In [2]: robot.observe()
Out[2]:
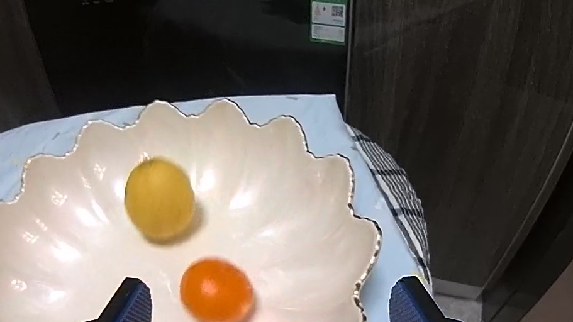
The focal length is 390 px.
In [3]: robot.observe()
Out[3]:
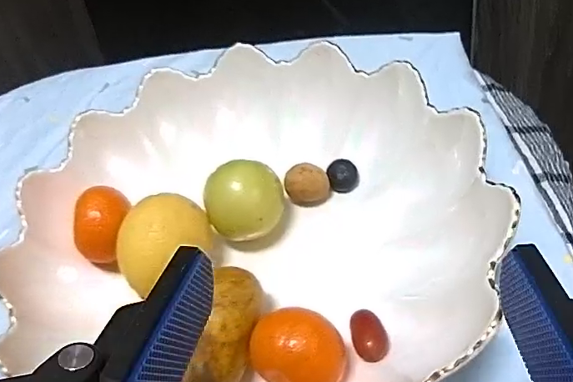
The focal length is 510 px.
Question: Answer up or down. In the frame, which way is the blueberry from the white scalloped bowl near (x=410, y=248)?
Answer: up

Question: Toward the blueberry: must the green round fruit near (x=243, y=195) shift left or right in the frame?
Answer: right

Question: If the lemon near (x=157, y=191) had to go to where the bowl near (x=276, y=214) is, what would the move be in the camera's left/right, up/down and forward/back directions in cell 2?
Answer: right by 0.083 m, down by 0.018 m, forward by 0.029 m

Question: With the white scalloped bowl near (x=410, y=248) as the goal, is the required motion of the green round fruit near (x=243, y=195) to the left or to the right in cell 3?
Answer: right

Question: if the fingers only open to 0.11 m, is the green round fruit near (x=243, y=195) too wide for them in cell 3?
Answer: no

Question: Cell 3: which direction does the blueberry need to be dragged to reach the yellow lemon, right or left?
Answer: left

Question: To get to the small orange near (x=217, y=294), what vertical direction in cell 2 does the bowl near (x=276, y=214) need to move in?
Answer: down

